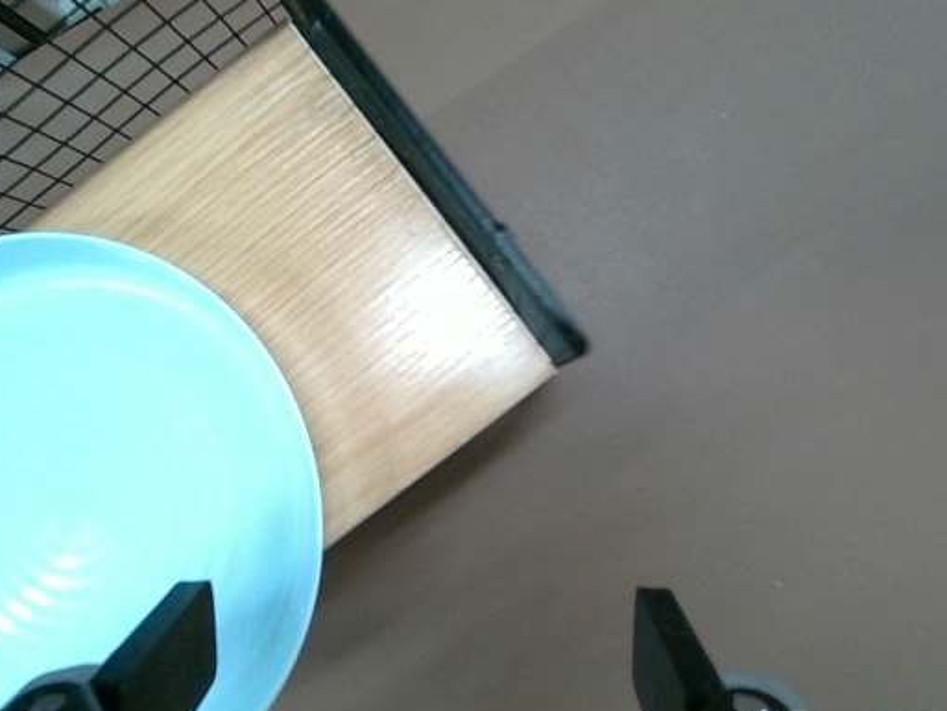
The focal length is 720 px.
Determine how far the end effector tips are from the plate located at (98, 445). 5.6 inches
